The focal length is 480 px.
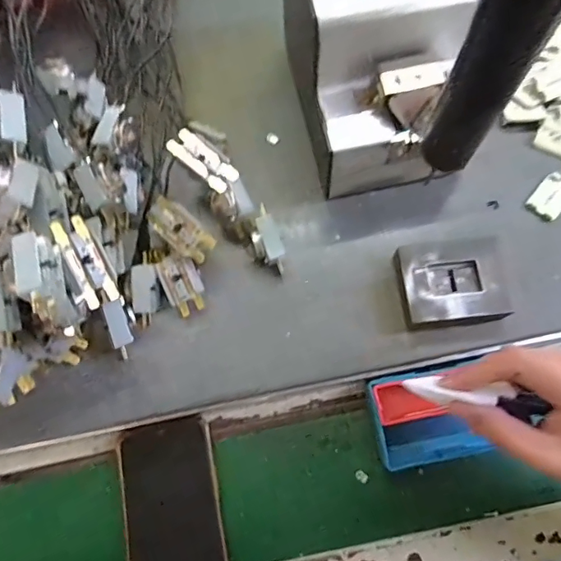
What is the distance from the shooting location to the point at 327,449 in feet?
1.329

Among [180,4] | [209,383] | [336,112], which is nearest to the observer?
[336,112]

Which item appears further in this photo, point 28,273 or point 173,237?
point 173,237

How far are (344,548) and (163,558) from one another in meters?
0.140

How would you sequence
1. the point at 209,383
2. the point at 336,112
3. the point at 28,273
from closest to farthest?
the point at 28,273, the point at 336,112, the point at 209,383

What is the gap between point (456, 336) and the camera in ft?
1.310

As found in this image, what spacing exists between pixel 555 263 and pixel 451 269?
0.312 feet

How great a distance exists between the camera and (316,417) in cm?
41.1

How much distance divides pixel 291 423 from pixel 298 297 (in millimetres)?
108

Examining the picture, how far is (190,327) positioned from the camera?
0.414 m

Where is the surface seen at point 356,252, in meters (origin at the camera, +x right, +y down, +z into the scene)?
(0.066, -0.024, 0.419)

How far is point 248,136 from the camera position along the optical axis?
491 mm

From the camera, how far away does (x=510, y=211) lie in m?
0.422

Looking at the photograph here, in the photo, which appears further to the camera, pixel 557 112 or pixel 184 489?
pixel 557 112

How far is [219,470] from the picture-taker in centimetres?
39.8

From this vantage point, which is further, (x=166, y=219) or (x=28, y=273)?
(x=166, y=219)

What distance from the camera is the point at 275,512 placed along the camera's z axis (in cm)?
39.3

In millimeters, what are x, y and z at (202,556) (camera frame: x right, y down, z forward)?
(-60, 211, 367)

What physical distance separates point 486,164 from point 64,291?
14.28 inches

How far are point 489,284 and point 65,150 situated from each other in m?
0.344

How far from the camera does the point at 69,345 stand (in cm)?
39.2

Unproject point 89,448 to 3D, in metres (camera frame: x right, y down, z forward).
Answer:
(-0.161, 0.142, 0.404)

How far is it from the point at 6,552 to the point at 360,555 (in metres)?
0.288
